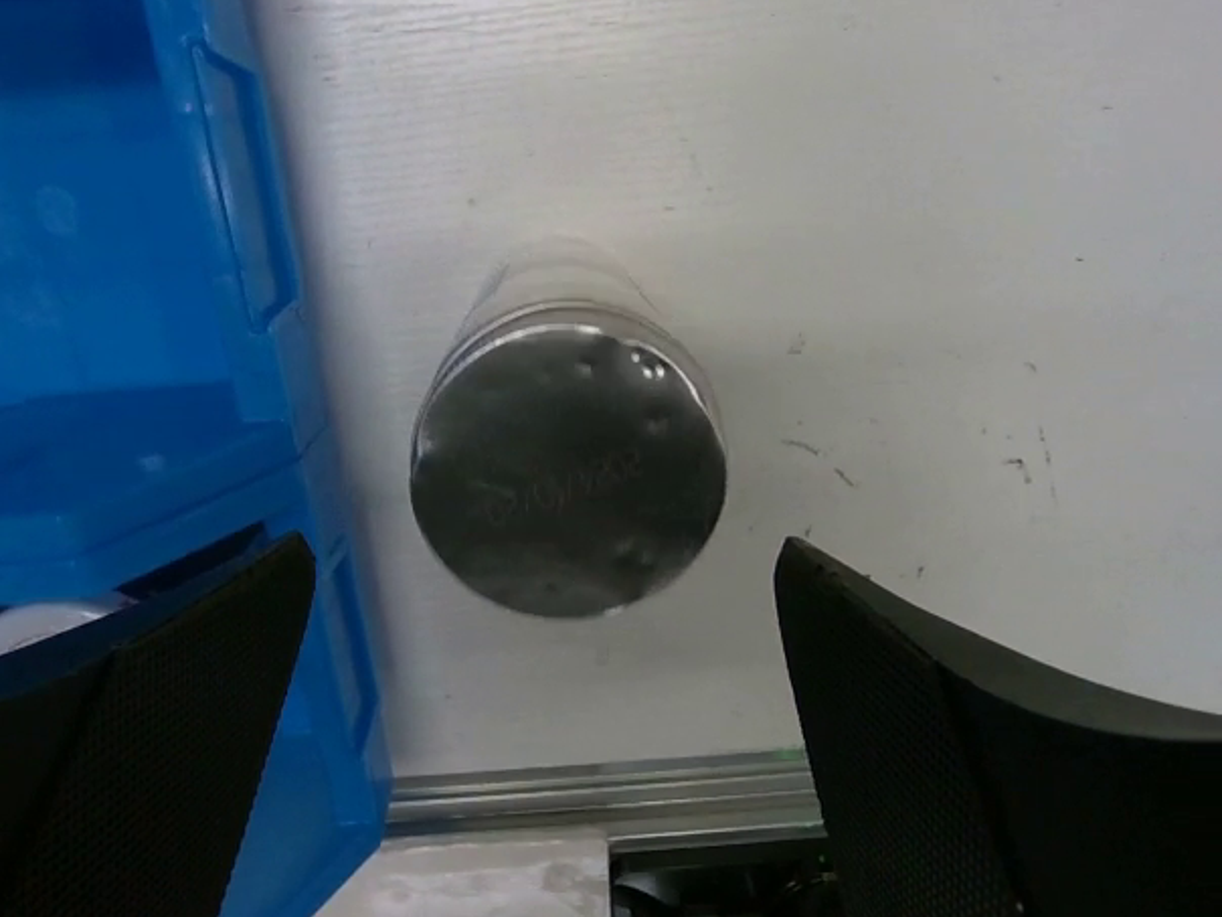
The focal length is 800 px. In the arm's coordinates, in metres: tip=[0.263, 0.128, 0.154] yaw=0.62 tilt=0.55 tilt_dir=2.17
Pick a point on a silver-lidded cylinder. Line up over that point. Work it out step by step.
Silver-lidded cylinder: at (567, 482)
Going straight down, the gripper lands at: (541, 551)
Gap right in the image ~ 0.004 m
Gap up in the image ~ 0.017 m
Image right, in the arm's axes = (cos(yaw), sin(yaw)) = (cos(0.62), sin(0.62)) = (0.814, 0.581)
Image up, in the arm's axes = (-sin(yaw), cos(yaw)) = (-0.581, 0.814)
Move = gap right * image right + gap up * image up = 0.004 * (0.814, 0.581) + 0.017 * (-0.581, 0.814) = (-0.007, 0.016) m
Goal = tip + move = (0.263, 0.128) + (-0.007, 0.016) = (0.256, 0.144) m
Distance to move = sqrt((-0.007)**2 + 0.016**2) = 0.017 m
Lined up already (within 0.02 m)? 0.017 < 0.02, so yes
